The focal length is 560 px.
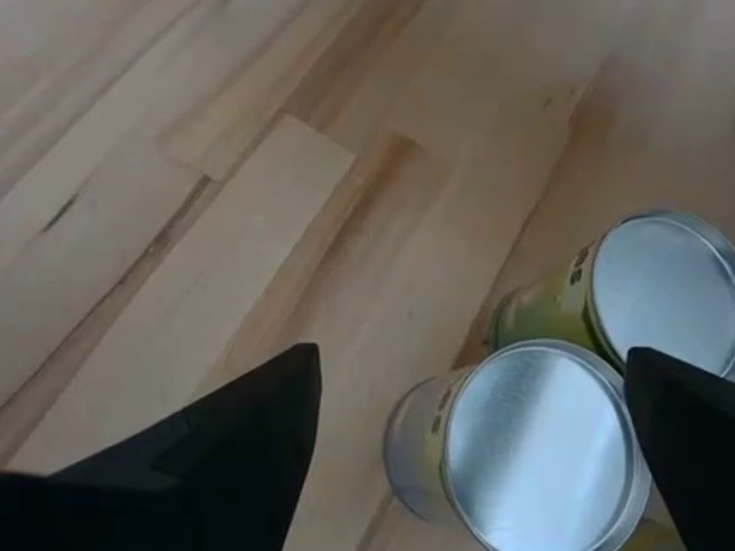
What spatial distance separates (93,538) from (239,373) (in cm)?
20.6

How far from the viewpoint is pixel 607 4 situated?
351 mm

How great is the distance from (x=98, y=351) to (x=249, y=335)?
0.198ft

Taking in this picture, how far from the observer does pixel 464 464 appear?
0.156 m

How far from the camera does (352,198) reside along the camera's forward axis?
0.923ft

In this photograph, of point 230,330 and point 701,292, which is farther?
point 230,330

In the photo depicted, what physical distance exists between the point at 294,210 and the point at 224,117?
0.059 metres

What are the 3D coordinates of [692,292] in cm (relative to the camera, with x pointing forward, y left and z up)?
(18.4, -11.5, -0.6)

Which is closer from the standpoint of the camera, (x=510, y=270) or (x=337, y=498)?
(x=337, y=498)

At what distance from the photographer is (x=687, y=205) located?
0.314 m

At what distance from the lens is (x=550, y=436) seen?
16.2 centimetres

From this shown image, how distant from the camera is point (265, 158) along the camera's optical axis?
0.921 feet

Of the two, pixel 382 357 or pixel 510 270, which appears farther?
pixel 510 270

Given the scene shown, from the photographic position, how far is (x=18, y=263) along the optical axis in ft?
0.819

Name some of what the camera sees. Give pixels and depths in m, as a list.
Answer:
- silvery-topped can (541, 455): 0.160 m

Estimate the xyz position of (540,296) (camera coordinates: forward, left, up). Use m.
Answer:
(0.221, -0.070, -0.008)

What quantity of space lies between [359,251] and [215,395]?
0.194 m

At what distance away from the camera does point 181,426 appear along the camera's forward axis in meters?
0.073
